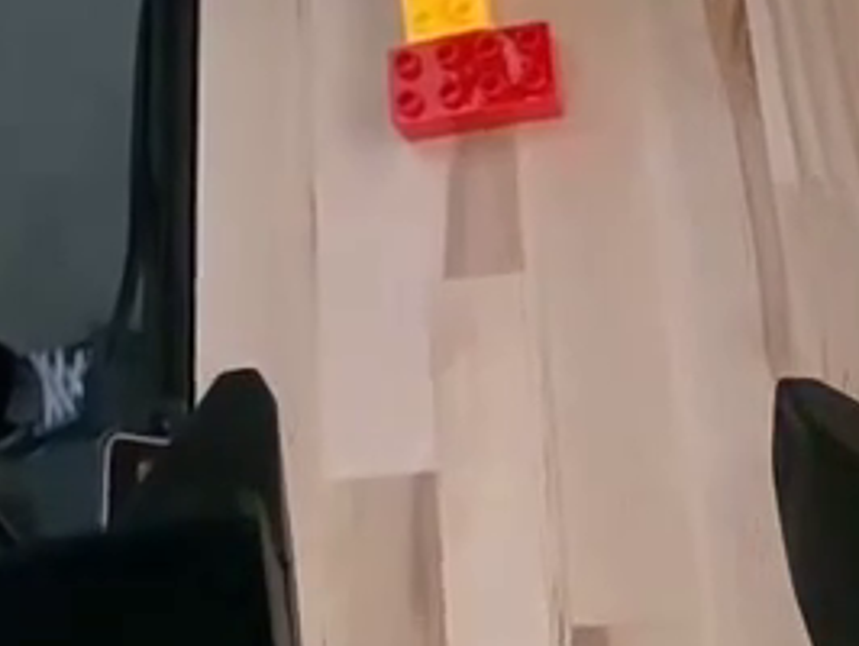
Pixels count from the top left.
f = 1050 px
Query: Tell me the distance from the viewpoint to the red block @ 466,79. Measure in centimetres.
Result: In camera coordinates, the red block @ 466,79 has a depth of 39.7 centimetres.
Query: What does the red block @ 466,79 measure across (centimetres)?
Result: The real-world width of the red block @ 466,79 is close to 3.7 centimetres.
